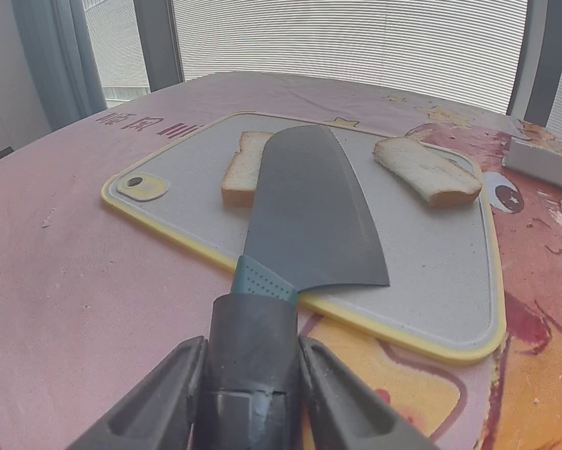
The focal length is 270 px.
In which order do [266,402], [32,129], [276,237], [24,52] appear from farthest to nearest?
[32,129], [24,52], [276,237], [266,402]

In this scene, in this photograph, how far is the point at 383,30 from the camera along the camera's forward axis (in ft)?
2.34

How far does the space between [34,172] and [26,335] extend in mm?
214

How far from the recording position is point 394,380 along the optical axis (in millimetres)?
85

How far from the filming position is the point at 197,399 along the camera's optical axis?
0.07 meters

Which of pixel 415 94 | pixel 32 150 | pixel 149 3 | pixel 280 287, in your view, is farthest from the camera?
pixel 149 3

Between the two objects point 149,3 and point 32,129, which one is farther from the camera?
point 32,129

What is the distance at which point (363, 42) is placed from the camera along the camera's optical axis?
0.77 m

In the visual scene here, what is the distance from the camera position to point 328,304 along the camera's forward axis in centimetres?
10.6

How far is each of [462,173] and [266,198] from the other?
0.449ft

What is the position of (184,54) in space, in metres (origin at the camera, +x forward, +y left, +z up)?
(1.165, 0.488, 0.885)

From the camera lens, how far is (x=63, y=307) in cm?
10.1

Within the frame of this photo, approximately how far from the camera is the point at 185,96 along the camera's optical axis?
393 millimetres

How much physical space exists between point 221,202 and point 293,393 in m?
0.11

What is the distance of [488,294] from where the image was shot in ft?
0.34

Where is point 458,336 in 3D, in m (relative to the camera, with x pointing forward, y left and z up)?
(0.092, -0.070, -0.044)

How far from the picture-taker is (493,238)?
0.13 metres

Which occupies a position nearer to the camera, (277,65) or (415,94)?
(415,94)

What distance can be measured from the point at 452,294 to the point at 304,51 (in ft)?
3.40

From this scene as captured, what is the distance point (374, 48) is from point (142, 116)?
804 mm

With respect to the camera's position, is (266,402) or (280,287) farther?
(280,287)

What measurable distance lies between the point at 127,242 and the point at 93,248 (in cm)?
2.2

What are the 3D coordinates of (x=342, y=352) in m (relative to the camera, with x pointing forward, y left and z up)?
(0.094, -0.023, -0.047)
